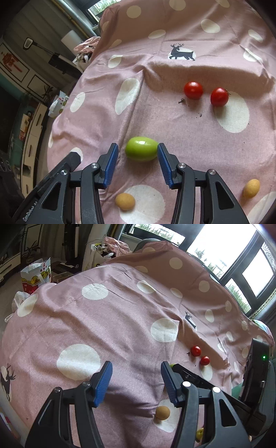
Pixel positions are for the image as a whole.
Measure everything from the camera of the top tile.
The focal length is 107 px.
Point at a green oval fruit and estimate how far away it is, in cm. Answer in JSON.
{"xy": [141, 151], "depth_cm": 12.0}
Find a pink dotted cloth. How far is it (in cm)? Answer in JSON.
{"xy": [155, 120], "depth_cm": 16.2}
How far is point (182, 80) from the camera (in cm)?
15.8
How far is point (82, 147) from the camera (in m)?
0.20
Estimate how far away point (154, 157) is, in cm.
12.4
